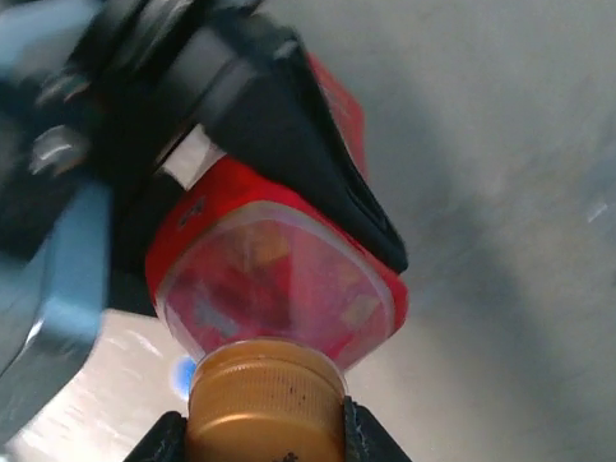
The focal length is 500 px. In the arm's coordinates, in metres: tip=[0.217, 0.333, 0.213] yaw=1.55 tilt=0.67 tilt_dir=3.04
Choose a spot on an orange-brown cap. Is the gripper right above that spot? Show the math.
Orange-brown cap: pixel (264, 425)
Spot straight below the gripper: (265, 434)
Error right in the image ≈ -0.001 m
Error up in the image ≈ 0.003 m
Image right, in the arm's axes = (cos(yaw), sin(yaw)) = (cos(1.55), sin(1.55)) = (0.021, 1.000)
Image up, in the arm's axes = (-sin(yaw), cos(yaw)) = (-1.000, 0.021)
Move = error right · image right + error up · image up = -0.001 · (0.021, 1.000) + 0.003 · (-1.000, 0.021) = (-0.003, -0.001) m
New position = tip + move = (0.217, 0.333) + (-0.003, -0.001) = (0.214, 0.332) m
Length of the move = √((-0.003)² + (-0.001)²) = 0.003 m
Lined up (within 0.02 m)? 0.003 < 0.02, so yes
